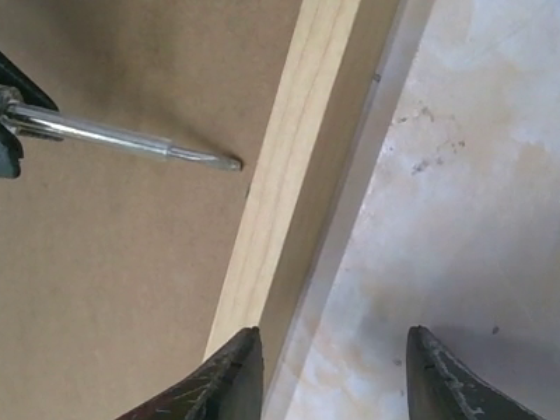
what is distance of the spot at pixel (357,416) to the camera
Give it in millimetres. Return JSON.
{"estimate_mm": 161}
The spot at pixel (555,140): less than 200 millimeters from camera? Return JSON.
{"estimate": true}
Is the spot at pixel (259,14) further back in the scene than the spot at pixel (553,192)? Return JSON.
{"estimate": true}
